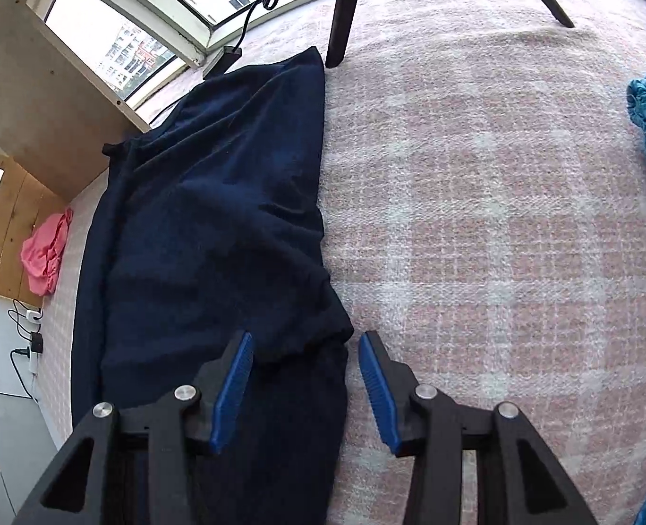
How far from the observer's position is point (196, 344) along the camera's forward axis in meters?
0.168

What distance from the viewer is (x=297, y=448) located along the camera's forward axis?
120mm

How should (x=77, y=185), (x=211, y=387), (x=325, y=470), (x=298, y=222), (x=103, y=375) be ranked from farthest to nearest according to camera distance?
(x=77, y=185) > (x=103, y=375) > (x=298, y=222) > (x=325, y=470) > (x=211, y=387)

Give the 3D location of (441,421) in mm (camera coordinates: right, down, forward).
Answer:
(32, 42, 64)

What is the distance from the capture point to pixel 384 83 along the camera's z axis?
6.41 inches

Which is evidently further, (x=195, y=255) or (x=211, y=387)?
(x=195, y=255)

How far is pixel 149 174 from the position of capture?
26.2 centimetres

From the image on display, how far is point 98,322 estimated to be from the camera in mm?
239

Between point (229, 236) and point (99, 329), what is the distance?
220mm

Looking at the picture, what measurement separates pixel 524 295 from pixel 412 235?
0.195ft

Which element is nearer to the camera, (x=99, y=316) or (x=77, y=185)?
(x=99, y=316)

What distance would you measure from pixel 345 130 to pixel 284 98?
0.057m

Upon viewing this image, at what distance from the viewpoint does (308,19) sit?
23.7 cm

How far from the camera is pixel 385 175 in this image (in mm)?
146

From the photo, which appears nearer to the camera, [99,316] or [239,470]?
[239,470]

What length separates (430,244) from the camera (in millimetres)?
126

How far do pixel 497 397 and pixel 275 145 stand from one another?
0.185 meters

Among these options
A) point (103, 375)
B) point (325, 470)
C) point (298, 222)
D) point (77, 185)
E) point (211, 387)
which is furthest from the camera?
point (77, 185)

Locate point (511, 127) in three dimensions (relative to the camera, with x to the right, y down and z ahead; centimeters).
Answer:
(10.1, -7.0, 11.7)

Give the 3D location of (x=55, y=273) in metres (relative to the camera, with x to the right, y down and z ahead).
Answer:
(-0.602, 0.027, 0.445)

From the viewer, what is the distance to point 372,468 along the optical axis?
0.353 feet

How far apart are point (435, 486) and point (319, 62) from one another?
0.250 m

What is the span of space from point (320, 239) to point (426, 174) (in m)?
0.064
